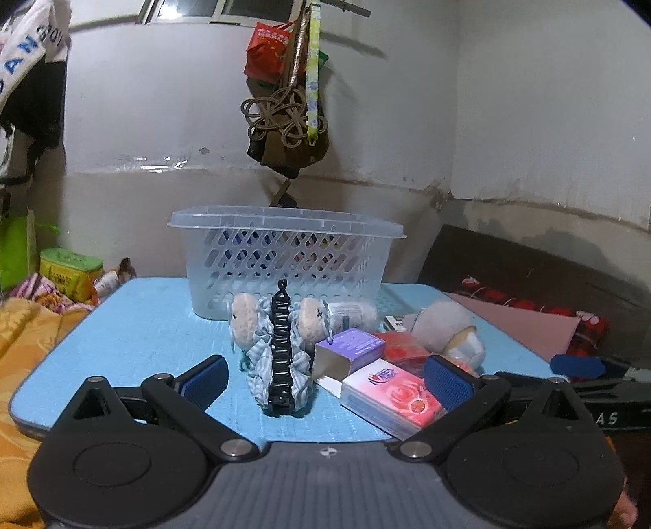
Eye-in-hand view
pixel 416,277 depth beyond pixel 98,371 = 1334 millimetres
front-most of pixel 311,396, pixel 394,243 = pixel 311,396
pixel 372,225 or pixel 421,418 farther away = pixel 372,225
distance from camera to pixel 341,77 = 1101 millimetres
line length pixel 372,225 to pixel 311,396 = 215 millimetres
